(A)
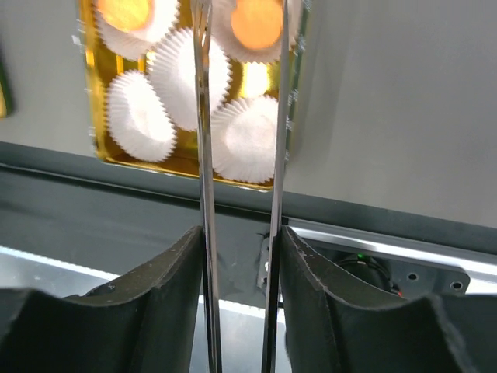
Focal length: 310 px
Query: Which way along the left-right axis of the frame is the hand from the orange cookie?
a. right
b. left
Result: a
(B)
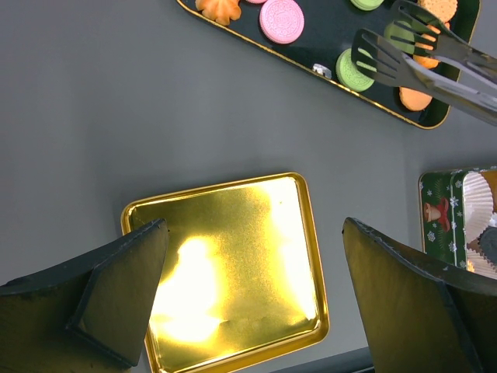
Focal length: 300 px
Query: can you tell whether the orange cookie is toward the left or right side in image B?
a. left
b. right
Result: b
